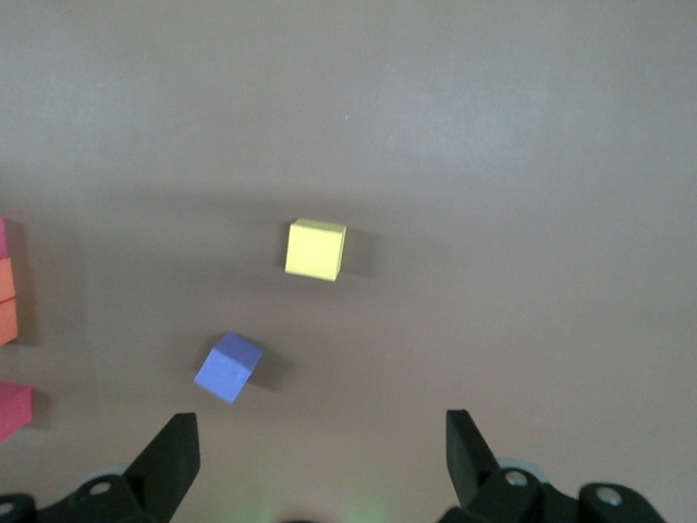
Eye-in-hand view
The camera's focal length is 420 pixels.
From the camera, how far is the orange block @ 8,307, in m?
0.610 m
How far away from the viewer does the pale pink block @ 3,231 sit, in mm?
596 mm
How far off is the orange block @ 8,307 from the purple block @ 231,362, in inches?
14.0 in
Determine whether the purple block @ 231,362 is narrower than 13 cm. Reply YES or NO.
YES
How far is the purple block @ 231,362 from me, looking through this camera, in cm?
55.3 cm
